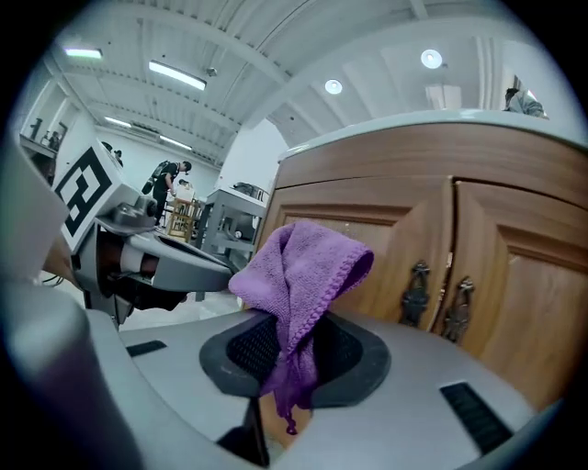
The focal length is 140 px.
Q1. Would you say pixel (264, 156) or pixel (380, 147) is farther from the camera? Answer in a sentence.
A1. Pixel (264, 156) sits farther back.

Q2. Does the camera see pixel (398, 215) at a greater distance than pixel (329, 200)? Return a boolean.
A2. False

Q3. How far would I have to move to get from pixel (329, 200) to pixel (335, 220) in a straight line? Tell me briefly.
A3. Roughly 2.8 cm.

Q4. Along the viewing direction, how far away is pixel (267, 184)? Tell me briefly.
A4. About 365.9 cm.

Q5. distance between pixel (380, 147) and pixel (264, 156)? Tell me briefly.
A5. approx 394.1 cm

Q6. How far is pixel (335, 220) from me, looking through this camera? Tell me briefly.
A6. Around 16.6 cm.

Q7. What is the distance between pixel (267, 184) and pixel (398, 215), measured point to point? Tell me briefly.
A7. Best guess: 392.7 cm.

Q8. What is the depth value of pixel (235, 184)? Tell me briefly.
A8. Maybe 259.3 cm.

